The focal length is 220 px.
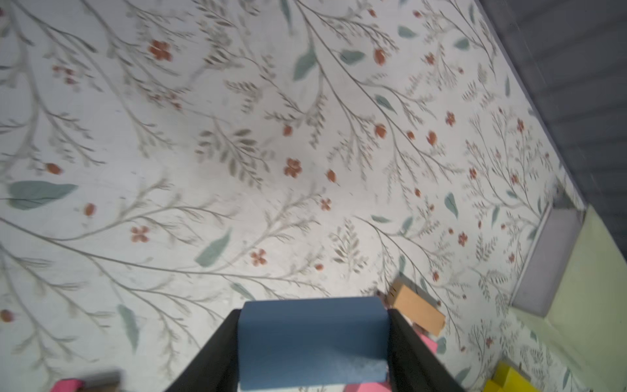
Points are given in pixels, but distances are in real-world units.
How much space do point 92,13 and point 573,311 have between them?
0.585m

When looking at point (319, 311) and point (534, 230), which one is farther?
point (534, 230)

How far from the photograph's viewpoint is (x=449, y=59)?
0.272 metres

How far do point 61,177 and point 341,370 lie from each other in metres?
0.199

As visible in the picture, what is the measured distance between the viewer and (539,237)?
33.5 centimetres

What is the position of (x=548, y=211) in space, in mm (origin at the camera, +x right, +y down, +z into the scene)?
(372, 24, 347)

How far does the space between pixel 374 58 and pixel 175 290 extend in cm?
27.1

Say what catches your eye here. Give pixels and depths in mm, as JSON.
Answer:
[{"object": "blue brick", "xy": [312, 342], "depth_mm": 78}]

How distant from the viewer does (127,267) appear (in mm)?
156

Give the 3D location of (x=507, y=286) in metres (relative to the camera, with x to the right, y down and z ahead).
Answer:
(0.275, 0.121, 0.311)

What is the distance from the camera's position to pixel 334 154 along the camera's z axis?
21.5 cm

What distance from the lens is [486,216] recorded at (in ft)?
0.972

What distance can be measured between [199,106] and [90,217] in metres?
0.103

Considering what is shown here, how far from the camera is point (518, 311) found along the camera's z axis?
304 mm

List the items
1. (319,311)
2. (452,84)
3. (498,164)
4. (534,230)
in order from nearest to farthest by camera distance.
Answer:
(319,311) < (452,84) < (498,164) < (534,230)

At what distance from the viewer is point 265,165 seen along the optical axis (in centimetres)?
19.1

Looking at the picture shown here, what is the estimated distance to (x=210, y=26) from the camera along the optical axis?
176mm

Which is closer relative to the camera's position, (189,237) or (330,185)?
(189,237)
